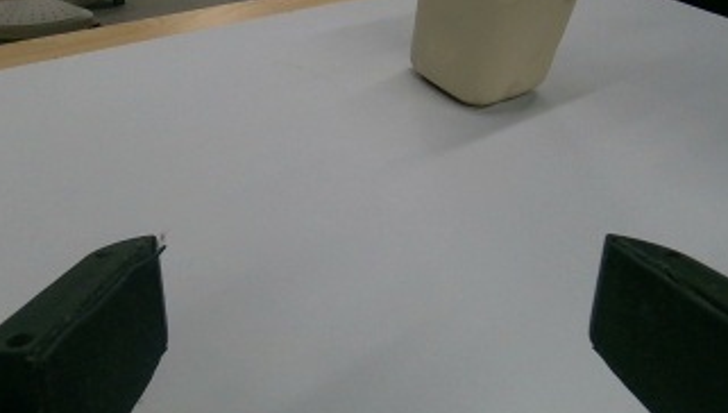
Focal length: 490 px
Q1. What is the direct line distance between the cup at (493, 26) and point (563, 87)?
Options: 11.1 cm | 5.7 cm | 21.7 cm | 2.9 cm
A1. 11.1 cm

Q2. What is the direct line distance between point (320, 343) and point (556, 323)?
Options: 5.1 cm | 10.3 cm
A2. 10.3 cm

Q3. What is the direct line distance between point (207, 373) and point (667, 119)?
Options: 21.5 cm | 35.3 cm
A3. 35.3 cm

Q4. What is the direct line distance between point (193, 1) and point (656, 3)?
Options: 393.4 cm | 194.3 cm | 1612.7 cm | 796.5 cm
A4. 194.3 cm

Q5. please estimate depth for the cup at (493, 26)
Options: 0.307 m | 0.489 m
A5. 0.307 m

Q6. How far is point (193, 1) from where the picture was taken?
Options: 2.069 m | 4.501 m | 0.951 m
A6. 2.069 m

